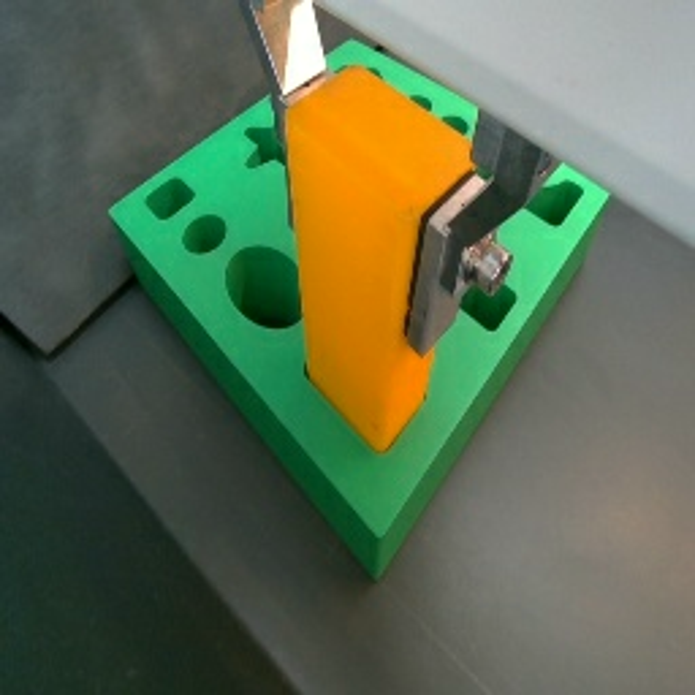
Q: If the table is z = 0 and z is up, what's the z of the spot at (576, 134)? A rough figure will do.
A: It's 0.18 meters up.
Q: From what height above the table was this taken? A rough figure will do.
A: The camera is at 0.22 meters.
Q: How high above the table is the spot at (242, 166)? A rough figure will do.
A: It's 0.05 meters up.
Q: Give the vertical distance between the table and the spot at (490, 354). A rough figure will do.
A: Its height is 0.05 meters.
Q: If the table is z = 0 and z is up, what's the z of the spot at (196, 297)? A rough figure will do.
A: Its height is 0.05 meters.
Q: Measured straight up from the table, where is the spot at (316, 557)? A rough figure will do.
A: It's 0.00 meters up.
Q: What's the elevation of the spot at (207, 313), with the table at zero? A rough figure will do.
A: It's 0.05 meters up.
